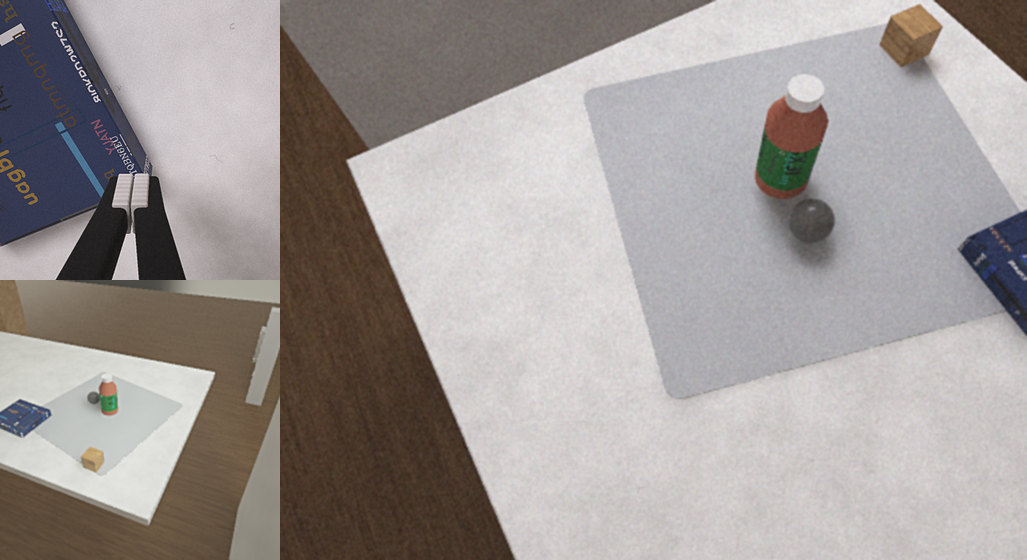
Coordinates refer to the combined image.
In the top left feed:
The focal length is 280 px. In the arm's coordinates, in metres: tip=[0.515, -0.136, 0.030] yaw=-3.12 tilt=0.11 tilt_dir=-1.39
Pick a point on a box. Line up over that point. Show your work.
Box: pixel (10, 121)
Going straight down, the gripper lands at: (144, 135)
Offset right in the picture ≈ -0.061 m
Offset up in the picture ≈ 0.017 m
Picture right, in the arm's axes = (cos(yaw), sin(yaw)) = (cos(-3.12), sin(-3.12)) = (-1.000, -0.022)
Picture up, in the arm's axes = (-sin(yaw), cos(yaw)) = (0.022, -1.000)
Move = offset right × picture right + offset up × picture up = -0.061 × (-1.000, -0.022) + 0.017 × (0.022, -1.000) = (0.061, -0.016) m
Goal = tip + move = (0.515, -0.136) + (0.061, -0.016) = (0.576, -0.152) m
Distance to move = √(0.061² + (-0.016)²) = 0.063 m
Lined up before the move (within 0.02 m)? 0.063 ≥ 0.02, so no
